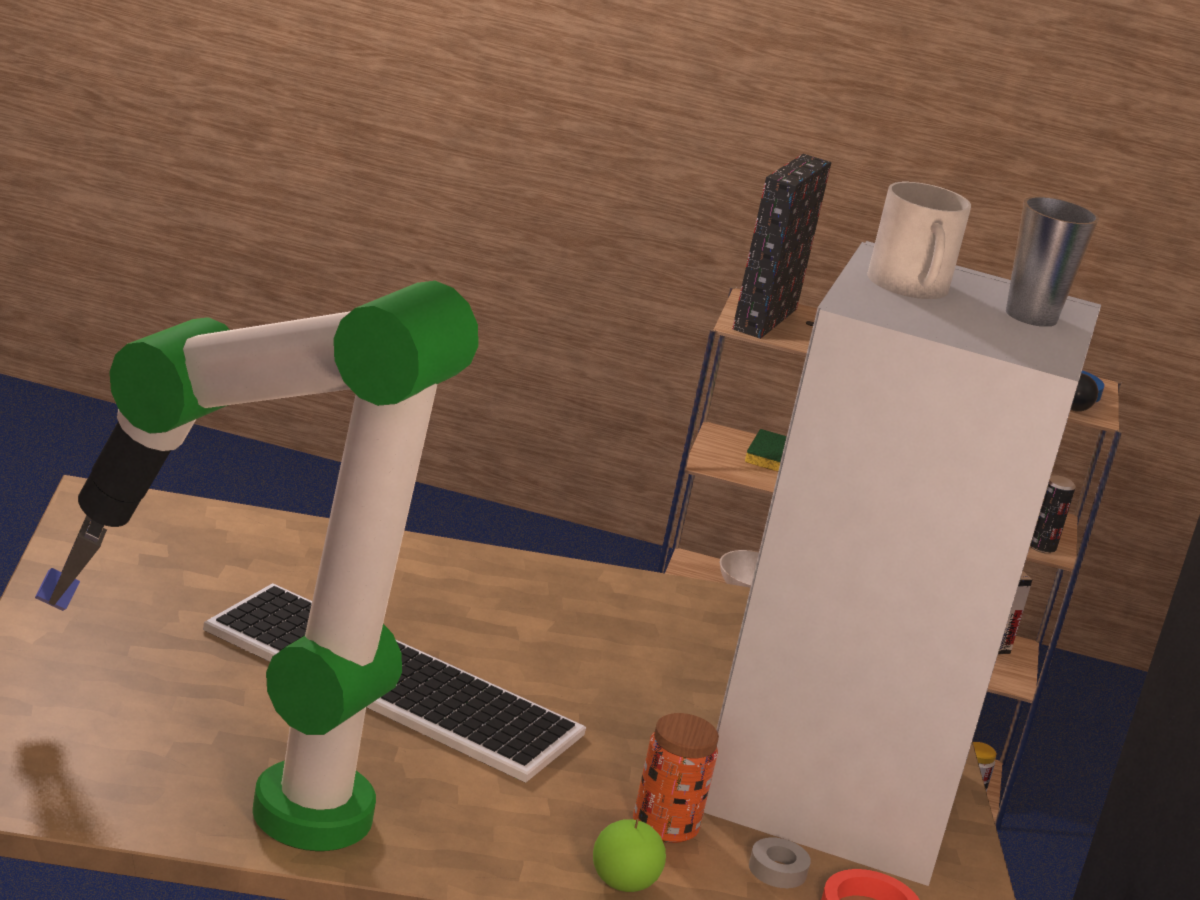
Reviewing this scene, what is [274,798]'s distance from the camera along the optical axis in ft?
7.339

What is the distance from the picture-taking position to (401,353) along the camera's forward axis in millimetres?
1993

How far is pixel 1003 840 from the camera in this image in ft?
13.686

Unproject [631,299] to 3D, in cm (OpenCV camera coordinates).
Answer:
(6.7, -32.1, 480.3)

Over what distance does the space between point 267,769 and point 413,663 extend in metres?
0.312

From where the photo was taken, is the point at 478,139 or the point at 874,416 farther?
the point at 478,139

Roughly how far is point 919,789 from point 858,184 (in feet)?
8.047

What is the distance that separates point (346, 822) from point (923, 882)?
615mm

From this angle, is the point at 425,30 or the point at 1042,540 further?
the point at 425,30

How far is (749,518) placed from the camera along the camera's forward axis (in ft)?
16.213

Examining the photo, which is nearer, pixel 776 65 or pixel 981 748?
pixel 981 748

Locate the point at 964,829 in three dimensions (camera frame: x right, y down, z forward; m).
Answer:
(0.402, 0.419, 2.482)

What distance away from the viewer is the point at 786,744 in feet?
7.739

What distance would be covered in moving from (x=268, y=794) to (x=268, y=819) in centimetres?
2.7

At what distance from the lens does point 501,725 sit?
247.0 centimetres

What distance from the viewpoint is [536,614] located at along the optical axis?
2.744m

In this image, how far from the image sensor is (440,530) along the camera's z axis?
4.881 metres
